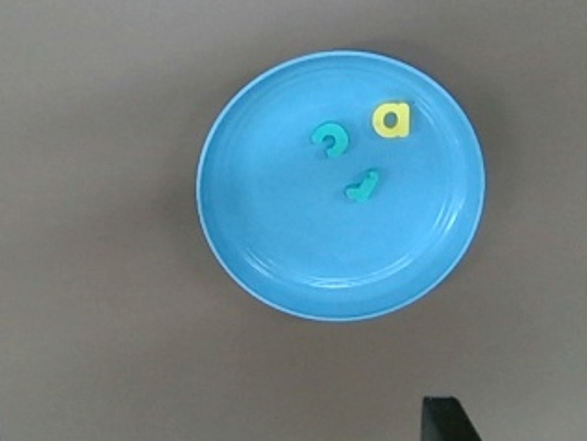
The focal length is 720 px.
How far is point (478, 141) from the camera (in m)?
0.478
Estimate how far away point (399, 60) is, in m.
0.489
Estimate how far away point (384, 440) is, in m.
0.573
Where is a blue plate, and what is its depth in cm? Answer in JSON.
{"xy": [345, 180], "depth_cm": 50.9}
